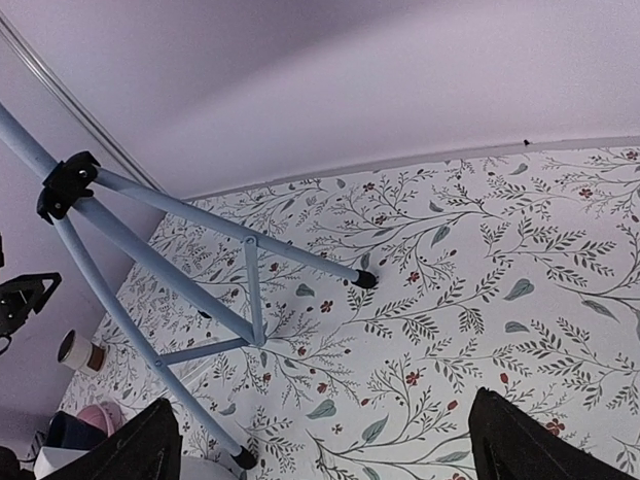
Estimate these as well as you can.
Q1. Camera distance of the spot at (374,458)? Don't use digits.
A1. Twenty-seven centimetres

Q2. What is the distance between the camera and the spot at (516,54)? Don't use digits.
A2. Thirty-three centimetres

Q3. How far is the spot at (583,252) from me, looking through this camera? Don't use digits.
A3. Twenty-eight centimetres

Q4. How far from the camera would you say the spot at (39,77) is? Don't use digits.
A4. Sixty-two centimetres

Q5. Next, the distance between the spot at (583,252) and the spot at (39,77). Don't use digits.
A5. One hundred ten centimetres

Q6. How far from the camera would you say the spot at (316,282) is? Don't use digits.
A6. Forty-four centimetres

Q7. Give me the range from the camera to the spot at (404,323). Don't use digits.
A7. Thirty-four centimetres

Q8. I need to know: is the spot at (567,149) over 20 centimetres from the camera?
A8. Yes

